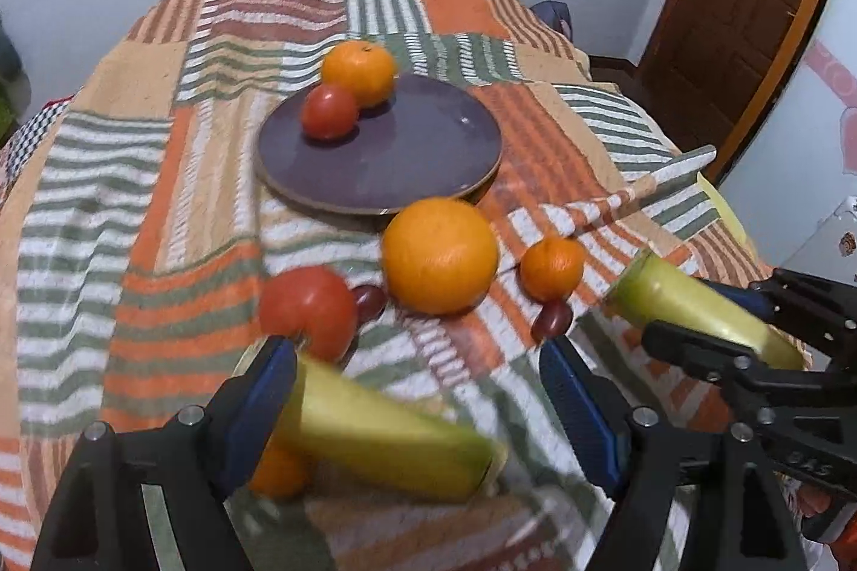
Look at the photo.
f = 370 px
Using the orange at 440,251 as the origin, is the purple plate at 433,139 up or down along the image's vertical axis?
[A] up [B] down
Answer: [A] up
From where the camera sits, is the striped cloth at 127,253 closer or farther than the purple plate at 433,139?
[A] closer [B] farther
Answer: [A] closer
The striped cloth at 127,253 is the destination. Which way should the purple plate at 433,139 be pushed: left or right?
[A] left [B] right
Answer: [A] left
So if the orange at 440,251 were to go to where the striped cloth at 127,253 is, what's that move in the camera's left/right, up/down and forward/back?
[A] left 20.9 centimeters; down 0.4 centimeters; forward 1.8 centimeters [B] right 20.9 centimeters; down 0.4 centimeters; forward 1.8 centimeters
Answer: [A] left 20.9 centimeters; down 0.4 centimeters; forward 1.8 centimeters
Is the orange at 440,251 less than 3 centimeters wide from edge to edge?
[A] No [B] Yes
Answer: [A] No
